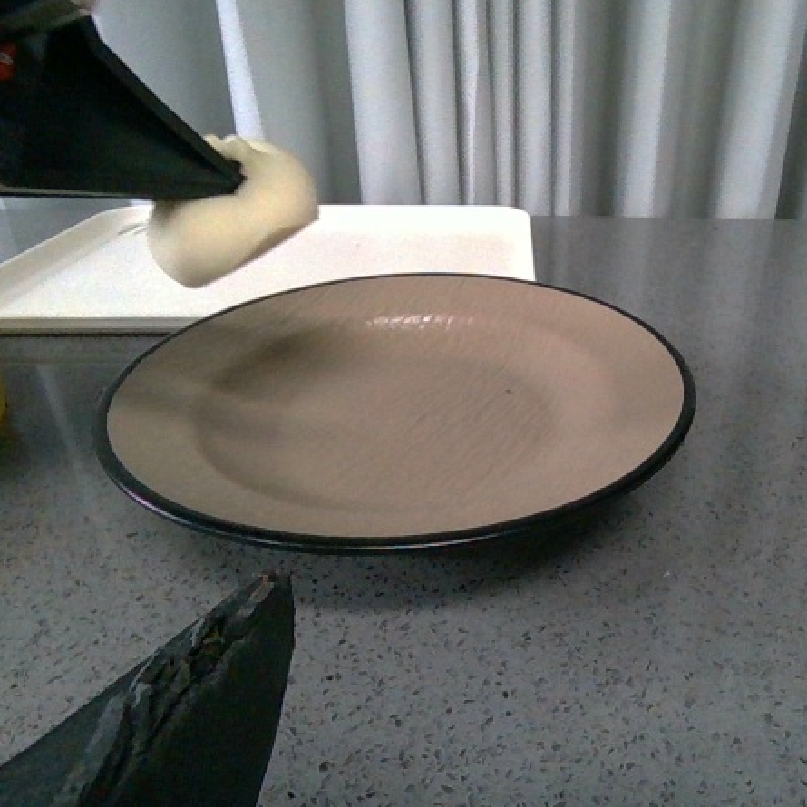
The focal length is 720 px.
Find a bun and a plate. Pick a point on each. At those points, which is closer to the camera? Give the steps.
Bun: at (231, 209), depth: about 25.2 cm
Plate: at (405, 405), depth: about 32.1 cm
Compare the depths: 25.2 < 32.1
Answer: bun
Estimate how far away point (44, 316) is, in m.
0.438
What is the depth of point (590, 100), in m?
0.647
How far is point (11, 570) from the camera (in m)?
0.256
